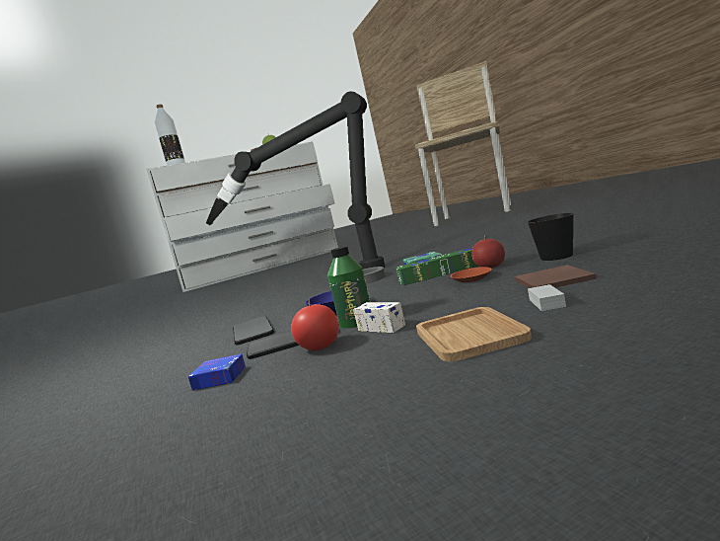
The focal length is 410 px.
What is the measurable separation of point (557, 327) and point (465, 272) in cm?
37.9

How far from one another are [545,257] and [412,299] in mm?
301

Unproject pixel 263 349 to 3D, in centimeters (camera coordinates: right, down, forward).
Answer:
(-15.7, 12.9, 66.4)

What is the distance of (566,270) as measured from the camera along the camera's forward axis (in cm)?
71.2

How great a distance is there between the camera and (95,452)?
1.493 ft

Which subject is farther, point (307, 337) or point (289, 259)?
point (289, 259)

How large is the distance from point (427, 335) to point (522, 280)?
26.4cm

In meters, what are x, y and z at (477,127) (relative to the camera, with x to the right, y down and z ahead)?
(0.604, -0.731, 2.086)

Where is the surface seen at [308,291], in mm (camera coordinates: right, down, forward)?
(-147, 60, 1155)

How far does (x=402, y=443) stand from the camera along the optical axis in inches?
13.31

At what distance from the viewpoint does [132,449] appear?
44.1 cm

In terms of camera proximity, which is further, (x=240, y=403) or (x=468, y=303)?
(x=468, y=303)

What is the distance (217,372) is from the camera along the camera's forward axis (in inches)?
22.47

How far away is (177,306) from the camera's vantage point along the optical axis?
1.495 m

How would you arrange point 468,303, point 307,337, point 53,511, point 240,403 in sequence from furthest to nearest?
point 468,303, point 307,337, point 240,403, point 53,511

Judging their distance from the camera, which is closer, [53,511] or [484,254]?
[53,511]

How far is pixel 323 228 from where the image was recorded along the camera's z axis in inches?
84.19

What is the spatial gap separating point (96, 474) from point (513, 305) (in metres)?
0.558

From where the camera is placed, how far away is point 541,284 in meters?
0.659

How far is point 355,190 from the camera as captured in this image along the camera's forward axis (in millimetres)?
1205

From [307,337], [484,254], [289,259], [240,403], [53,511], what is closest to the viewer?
[53,511]

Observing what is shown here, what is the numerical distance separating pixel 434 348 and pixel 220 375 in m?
0.299

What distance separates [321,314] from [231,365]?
14.5 centimetres
